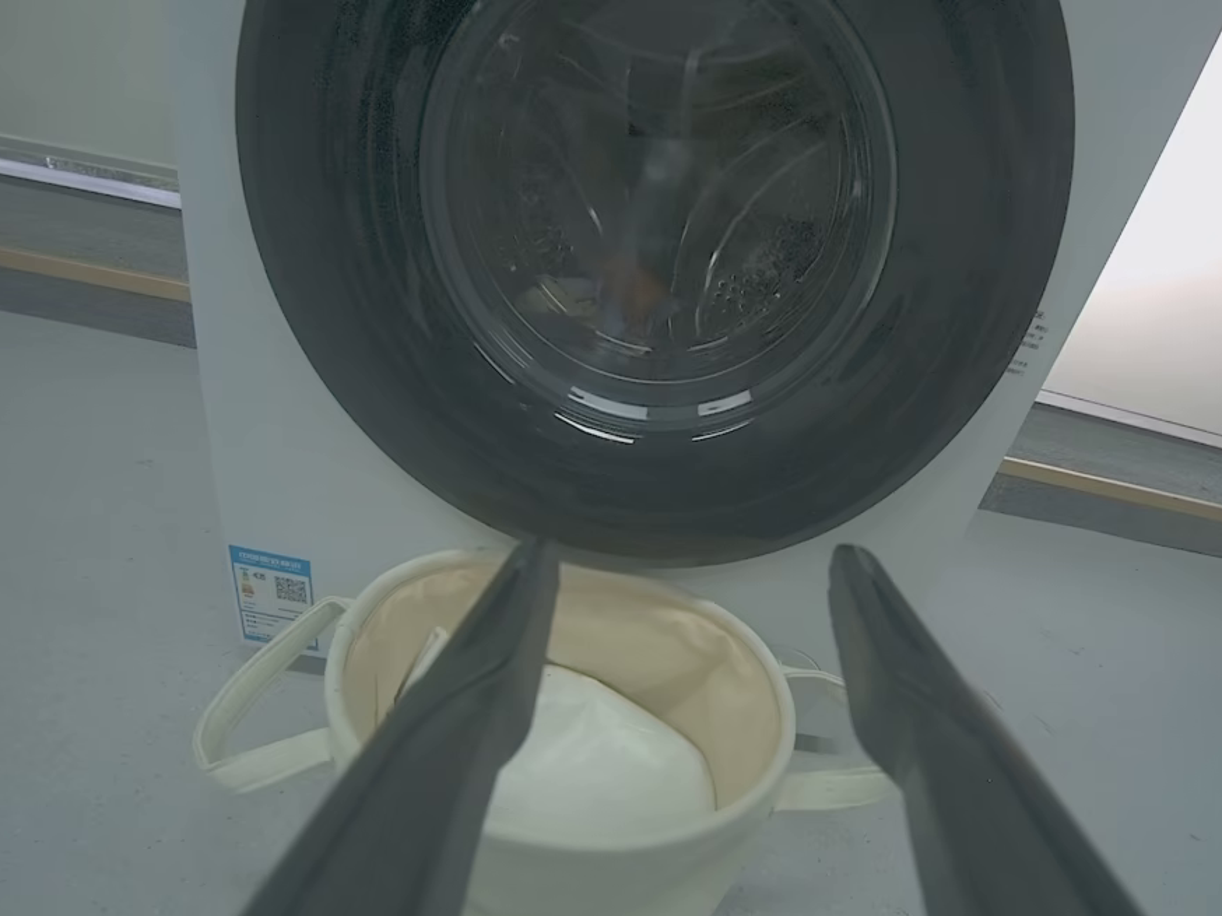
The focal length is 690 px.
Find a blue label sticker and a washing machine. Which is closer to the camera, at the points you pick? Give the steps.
Blue label sticker: pixel (270, 578), depth ≈ 60.2 cm
Washing machine: pixel (649, 256), depth ≈ 49.2 cm
Compare the depths: 49.2 < 60.2
Closer to the camera: washing machine
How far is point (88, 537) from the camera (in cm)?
76.0
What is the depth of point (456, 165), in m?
0.441
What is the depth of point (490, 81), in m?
0.419
